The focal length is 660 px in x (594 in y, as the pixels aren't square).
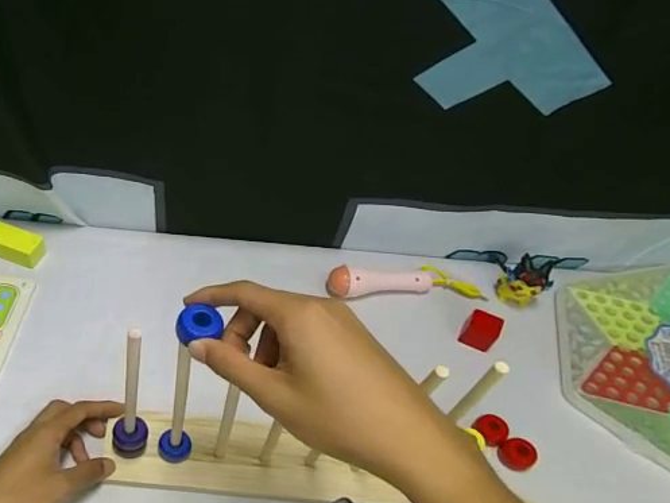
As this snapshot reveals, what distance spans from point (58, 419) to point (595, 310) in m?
0.553

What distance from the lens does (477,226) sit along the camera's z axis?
0.747 m

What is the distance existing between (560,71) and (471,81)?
0.203 feet

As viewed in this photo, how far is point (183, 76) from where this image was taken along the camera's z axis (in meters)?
0.521

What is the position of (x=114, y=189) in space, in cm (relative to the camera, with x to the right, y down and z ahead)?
(-22.7, -7.3, 65.5)

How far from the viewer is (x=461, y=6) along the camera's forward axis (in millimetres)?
493

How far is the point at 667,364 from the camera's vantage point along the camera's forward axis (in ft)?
2.388

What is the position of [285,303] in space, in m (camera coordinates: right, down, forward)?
(-0.026, 0.031, 0.347)

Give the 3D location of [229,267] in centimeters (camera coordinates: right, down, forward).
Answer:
(-11.5, 2.0, 72.0)

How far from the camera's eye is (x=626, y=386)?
70.3 cm

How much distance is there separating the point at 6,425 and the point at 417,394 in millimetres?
383

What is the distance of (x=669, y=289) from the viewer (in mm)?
802

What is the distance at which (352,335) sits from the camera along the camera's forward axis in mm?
338

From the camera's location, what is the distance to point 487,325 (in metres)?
0.704

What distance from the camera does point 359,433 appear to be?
32.2cm

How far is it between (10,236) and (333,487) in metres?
0.413

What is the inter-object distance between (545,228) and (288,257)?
268 millimetres
